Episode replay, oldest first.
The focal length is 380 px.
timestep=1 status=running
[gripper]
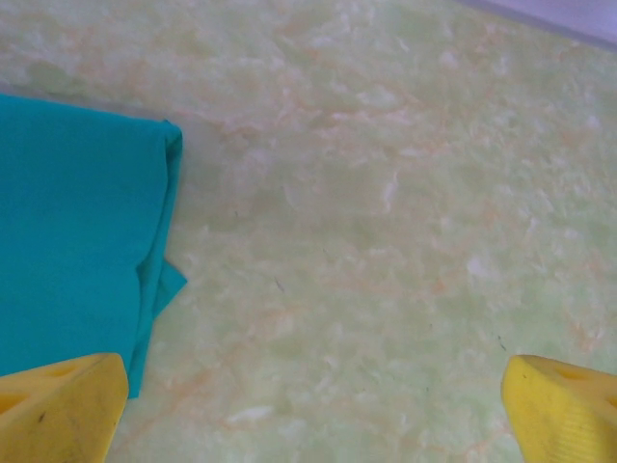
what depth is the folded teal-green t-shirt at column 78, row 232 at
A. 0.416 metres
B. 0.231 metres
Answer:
B. 0.231 metres
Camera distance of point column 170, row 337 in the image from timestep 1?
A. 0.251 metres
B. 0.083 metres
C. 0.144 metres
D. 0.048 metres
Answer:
A. 0.251 metres
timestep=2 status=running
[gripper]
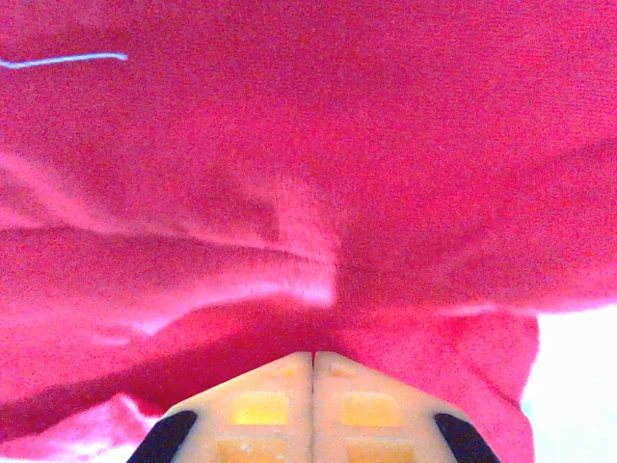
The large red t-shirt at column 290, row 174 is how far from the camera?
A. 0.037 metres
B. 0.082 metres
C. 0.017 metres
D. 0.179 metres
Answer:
B. 0.082 metres
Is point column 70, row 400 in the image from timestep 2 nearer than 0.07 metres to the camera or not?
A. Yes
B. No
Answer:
B. No
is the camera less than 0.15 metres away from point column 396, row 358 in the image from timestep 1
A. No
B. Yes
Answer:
A. No
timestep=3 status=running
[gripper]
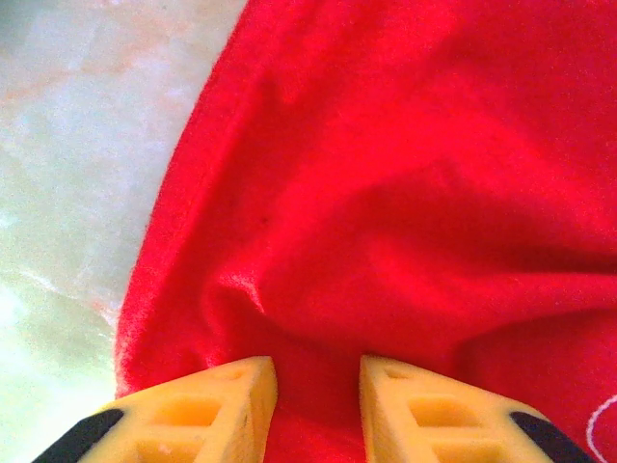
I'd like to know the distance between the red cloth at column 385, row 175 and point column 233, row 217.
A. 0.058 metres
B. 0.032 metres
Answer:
B. 0.032 metres
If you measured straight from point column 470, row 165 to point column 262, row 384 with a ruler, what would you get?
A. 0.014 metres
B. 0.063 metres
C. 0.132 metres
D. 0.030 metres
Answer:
B. 0.063 metres
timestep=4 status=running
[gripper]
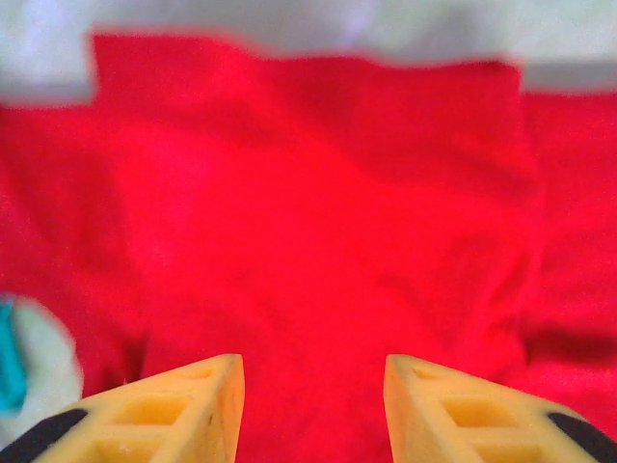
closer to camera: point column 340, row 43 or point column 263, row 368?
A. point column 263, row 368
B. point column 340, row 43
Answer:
B. point column 340, row 43
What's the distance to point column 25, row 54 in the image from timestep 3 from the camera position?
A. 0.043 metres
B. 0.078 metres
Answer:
B. 0.078 metres
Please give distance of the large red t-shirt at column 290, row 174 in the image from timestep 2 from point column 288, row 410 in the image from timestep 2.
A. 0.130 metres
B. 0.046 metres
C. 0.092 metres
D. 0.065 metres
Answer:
B. 0.046 metres
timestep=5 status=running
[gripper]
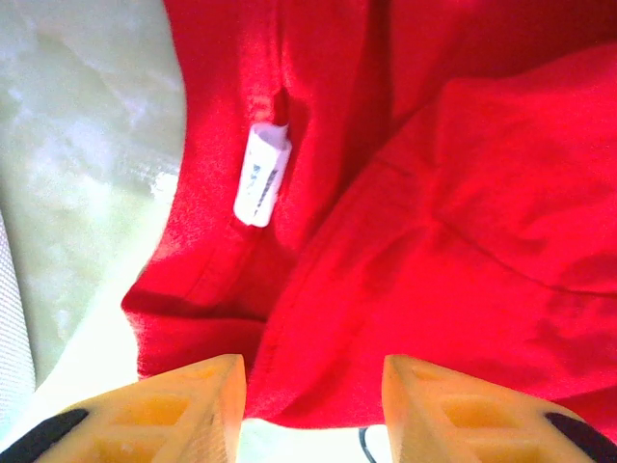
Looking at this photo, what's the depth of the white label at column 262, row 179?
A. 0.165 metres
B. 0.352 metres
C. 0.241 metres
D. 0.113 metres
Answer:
D. 0.113 metres
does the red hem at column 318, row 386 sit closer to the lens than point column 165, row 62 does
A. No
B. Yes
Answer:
A. No
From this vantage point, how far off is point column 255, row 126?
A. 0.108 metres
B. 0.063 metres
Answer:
A. 0.108 metres
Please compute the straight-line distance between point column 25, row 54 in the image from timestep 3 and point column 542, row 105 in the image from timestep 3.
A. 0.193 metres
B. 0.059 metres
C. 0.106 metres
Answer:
C. 0.106 metres
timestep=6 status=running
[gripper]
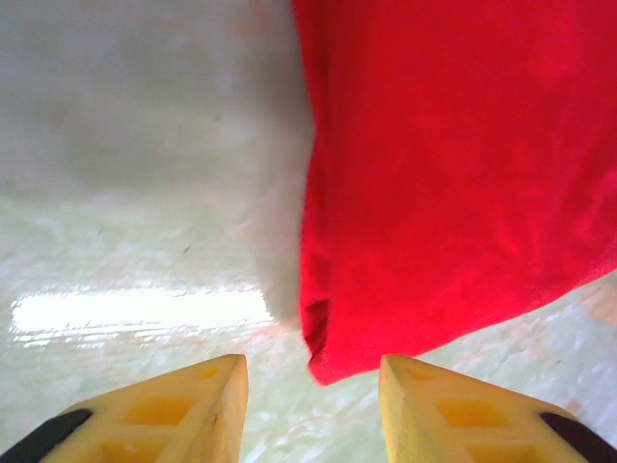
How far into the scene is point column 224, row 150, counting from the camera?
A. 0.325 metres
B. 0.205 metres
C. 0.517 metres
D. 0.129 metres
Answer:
D. 0.129 metres
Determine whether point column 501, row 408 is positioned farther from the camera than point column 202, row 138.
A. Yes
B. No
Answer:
B. No
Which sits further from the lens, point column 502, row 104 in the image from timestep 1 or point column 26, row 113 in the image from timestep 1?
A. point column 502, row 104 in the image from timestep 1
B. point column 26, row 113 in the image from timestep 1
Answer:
A. point column 502, row 104 in the image from timestep 1
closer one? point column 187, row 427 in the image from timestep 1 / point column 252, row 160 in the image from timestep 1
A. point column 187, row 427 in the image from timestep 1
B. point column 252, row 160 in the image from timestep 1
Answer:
A. point column 187, row 427 in the image from timestep 1
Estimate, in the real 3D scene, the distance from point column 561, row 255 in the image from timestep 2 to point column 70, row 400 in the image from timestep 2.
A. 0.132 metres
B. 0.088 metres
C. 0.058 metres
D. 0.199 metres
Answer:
A. 0.132 metres
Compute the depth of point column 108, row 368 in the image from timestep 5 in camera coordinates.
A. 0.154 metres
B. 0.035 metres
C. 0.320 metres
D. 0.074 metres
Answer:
A. 0.154 metres
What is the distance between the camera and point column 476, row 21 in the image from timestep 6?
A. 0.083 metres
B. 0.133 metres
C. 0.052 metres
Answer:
B. 0.133 metres
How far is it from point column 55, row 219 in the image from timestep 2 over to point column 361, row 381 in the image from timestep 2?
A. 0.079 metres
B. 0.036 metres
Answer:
A. 0.079 metres
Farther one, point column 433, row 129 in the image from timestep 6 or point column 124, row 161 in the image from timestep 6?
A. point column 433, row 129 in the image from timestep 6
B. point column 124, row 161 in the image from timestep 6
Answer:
A. point column 433, row 129 in the image from timestep 6
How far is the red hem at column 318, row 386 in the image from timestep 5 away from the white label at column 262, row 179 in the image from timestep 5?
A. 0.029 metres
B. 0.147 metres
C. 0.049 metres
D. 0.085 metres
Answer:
D. 0.085 metres
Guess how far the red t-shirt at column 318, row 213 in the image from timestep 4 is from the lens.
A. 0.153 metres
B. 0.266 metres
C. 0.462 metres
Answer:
A. 0.153 metres
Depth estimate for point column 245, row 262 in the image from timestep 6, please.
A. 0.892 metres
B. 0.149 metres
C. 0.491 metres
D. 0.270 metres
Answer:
B. 0.149 metres
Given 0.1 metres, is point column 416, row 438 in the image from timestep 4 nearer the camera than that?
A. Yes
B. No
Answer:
A. Yes
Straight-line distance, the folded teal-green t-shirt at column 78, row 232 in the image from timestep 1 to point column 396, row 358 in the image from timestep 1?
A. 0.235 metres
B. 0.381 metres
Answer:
A. 0.235 metres
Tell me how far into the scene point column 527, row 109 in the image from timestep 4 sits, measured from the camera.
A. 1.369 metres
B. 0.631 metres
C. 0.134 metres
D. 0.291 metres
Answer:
C. 0.134 metres
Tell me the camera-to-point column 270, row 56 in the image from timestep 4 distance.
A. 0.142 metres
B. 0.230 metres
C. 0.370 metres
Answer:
A. 0.142 metres
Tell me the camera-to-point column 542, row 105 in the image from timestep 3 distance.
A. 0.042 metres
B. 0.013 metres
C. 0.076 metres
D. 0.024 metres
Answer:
C. 0.076 metres
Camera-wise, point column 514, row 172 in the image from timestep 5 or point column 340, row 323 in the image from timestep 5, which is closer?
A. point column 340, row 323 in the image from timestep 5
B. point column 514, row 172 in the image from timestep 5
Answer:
B. point column 514, row 172 in the image from timestep 5
